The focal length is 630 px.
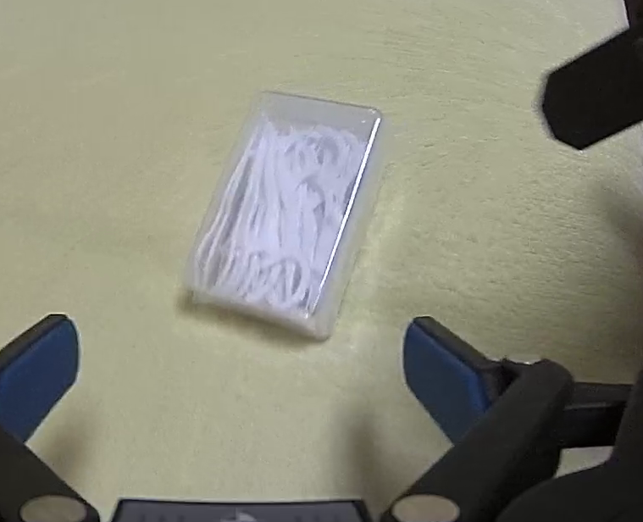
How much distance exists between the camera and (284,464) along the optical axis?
6.75 inches

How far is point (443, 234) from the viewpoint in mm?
211

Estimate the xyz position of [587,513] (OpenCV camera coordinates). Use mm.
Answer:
(30, 29, 63)

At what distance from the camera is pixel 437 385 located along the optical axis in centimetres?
12.2

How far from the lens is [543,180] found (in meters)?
0.223

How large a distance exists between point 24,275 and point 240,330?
0.093 m

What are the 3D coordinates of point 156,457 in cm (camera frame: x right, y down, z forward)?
(-4.7, 5.9, 17.6)

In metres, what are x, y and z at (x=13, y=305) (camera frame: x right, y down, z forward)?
(-0.114, 0.019, 0.218)

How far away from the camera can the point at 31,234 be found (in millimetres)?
239

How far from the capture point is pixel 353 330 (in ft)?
0.639

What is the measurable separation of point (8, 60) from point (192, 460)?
0.264 metres

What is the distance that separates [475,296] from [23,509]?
0.160 metres

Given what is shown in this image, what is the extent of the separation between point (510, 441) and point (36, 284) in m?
0.195

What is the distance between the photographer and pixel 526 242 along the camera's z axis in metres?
0.208

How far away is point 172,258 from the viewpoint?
0.720ft

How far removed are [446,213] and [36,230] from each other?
6.27 inches

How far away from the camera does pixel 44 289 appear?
0.723ft
